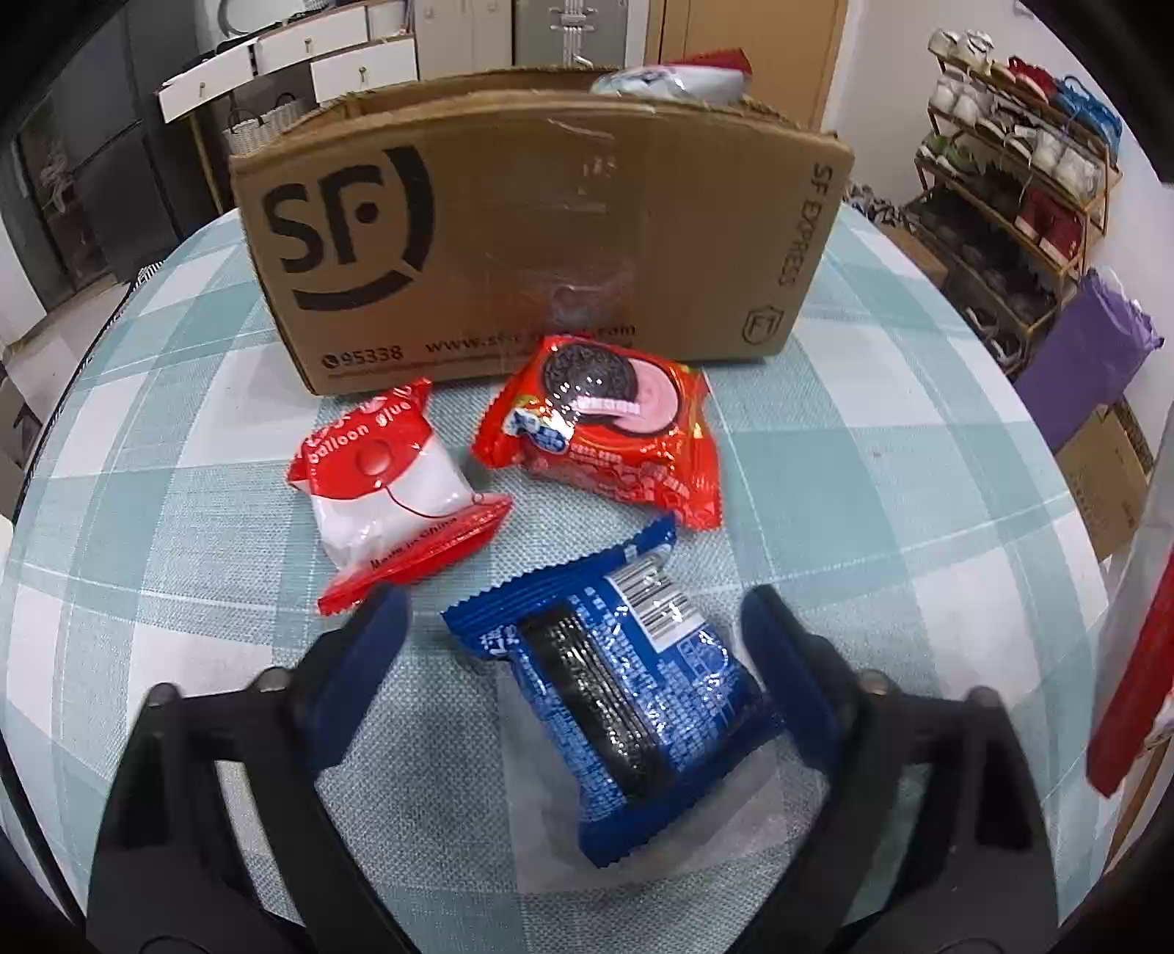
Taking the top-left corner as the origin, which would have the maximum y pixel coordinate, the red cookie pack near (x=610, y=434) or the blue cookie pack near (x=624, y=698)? the blue cookie pack
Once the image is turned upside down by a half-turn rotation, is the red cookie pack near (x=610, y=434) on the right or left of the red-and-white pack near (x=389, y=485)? left
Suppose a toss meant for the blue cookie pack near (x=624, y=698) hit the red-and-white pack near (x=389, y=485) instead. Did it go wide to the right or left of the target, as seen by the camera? left
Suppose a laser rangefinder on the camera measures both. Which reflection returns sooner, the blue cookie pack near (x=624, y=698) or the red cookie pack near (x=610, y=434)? the blue cookie pack
